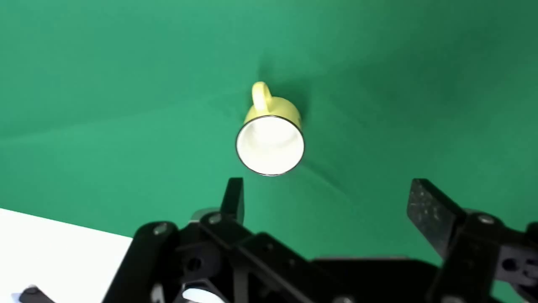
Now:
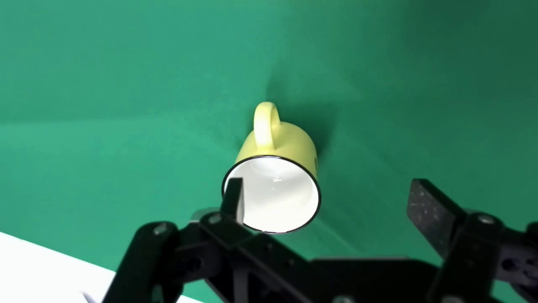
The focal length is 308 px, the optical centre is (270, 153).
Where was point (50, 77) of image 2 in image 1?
[97, 84]
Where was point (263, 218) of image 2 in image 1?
[267, 165]
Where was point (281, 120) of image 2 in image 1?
[272, 95]
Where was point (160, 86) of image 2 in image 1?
[180, 81]
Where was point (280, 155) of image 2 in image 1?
[274, 115]
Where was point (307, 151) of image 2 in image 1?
[292, 114]
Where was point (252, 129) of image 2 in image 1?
[251, 104]
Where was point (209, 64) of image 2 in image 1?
[215, 60]
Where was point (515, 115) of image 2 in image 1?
[435, 70]
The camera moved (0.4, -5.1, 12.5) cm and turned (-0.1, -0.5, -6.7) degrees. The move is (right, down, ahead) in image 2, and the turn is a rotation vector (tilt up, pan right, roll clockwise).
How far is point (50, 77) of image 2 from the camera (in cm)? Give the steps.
In image 1: (97, 84)
Lens distortion: small
Corrected for the turn = (97, 84) rotated by (0.1, 0.5, 6.7) degrees = (110, 64)
Shift in x = 110 − 50 = 60 px
Pixels from centre = 110 − 270 = -160 px
Depth = (focal length × move right − pixels from centre × move ahead) ÷ shift = (308 × 0.4 − (-160) × 12.5) ÷ 60 = (123.2 − (-2000)) ÷ 60 = 2123.2 ÷ 60 = 35.4 cm
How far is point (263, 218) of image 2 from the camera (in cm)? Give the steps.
In image 1: (267, 165)
Lens distortion: small
Corrected for the turn = (267, 165) rotated by (0.1, 0.5, 6.7) degrees = (268, 164)
Shift in y = 164 − 218 = -54 px
Pixels from centre = 164 − 153 = 11 px
Depth = (focal length × move down − pixels from centre × move ahead) ÷ shift = (308 × (-5.1) − 11 × 12.5) ÷ (-54) = (-1570.8 − 137.5) ÷ (-54) = -1708.3 ÷ (-54) = 31.6 cm
